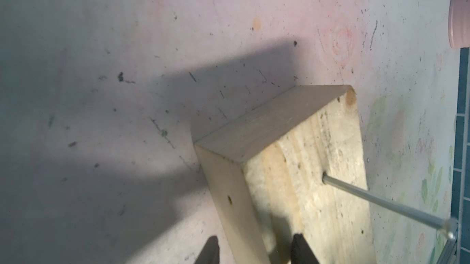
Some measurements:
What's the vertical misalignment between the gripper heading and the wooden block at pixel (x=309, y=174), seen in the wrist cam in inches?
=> 0.8 inches up.
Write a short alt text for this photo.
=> A pale wooden piece with a metal rod sticking out of it rests on a stained, speckled surface, with dark gripper tips at the bottom edge.
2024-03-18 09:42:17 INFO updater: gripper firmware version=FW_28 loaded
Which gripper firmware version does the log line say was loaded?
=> The log line says firmware version FW_28 was loaded.
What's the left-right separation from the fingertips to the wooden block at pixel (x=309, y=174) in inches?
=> 0.9 inches to the right.
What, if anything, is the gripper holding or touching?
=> Possibly touching the wooden piece's edge
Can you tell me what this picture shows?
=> It shows a close view of a light wooden object with a thin metal rod coming out of one face, casting shadows on a pale surface marked with specks and faint pink and green stains.
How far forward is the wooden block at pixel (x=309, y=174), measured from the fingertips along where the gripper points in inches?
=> Approx. 0.5 inches.
